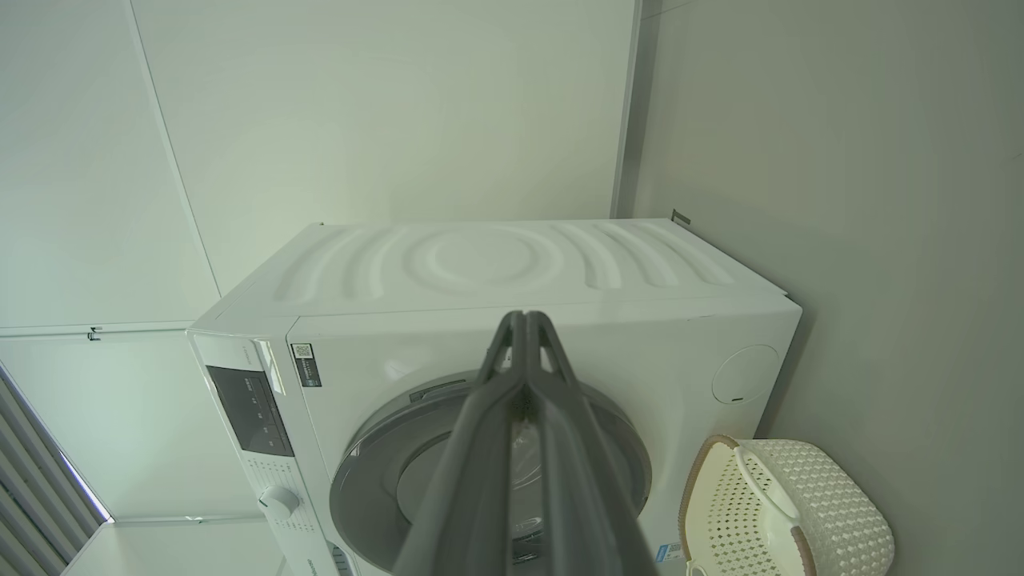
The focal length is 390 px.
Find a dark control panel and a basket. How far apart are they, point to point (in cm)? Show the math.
Dark control panel: at (247, 408), depth: about 50.7 cm
Basket: at (823, 512), depth: about 44.6 cm
Offset across the image: about 71.9 cm
Depth offset = 50.7 - 44.6 = 6.1 cm
Total distance = sqrt(offset across the image^2 + depth offset^2) = sqrt(71.9^2 + 6.1^2) = 72.2 cm
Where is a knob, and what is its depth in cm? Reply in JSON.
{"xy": [278, 503], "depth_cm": 57.6}
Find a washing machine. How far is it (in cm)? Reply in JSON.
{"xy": [496, 265], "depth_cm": 68.0}
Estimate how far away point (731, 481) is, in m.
0.610
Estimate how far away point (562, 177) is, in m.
1.063
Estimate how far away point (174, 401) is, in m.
1.216
